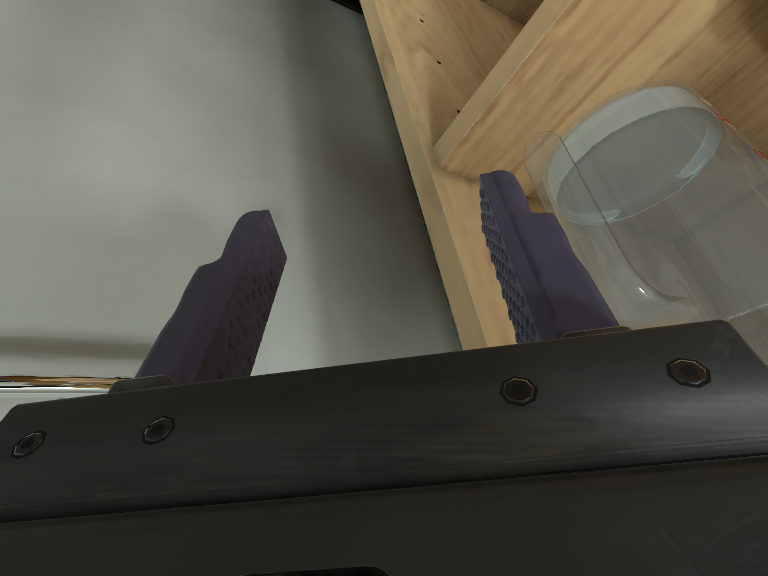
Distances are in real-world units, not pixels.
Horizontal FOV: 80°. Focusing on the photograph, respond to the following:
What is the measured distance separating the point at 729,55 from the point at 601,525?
0.313 m

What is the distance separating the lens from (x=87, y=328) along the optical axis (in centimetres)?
46.8

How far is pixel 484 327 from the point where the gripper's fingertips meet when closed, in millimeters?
105

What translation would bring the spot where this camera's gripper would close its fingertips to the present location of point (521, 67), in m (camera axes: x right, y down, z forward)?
(0.074, -0.092, 0.087)

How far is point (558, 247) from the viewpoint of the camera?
0.339 ft

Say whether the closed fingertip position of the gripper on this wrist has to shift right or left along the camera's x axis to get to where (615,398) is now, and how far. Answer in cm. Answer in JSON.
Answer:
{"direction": "right", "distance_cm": 3.1}

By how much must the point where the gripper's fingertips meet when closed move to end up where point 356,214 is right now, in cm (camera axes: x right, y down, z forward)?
(-4.4, -10.0, 61.7)

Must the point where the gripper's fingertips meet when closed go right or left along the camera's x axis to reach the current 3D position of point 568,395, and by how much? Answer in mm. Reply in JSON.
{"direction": "right", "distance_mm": 25}

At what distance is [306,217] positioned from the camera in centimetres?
70.7

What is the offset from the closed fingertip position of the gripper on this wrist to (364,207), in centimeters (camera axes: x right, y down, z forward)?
(-3.1, -11.6, 63.7)

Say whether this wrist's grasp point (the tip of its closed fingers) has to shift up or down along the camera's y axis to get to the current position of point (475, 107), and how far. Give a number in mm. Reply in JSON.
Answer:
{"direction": "up", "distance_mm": 81}

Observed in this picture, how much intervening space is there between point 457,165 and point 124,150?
0.515 m

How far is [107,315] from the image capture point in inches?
19.08

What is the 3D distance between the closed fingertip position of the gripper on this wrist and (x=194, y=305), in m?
0.065

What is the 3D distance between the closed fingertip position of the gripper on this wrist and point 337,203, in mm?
624

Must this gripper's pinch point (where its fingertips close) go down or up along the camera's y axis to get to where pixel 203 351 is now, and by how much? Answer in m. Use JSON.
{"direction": "down", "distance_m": 0.037}

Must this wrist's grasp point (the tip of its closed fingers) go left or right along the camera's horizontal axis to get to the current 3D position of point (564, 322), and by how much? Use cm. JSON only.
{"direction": "right", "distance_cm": 3.5}

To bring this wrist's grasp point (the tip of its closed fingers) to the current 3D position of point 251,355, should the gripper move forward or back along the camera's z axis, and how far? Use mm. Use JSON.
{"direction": "back", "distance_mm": 32}

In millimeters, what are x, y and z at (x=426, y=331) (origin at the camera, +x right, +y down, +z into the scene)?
(65, 67, 702)

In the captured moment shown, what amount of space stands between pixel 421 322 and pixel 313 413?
64.9 centimetres
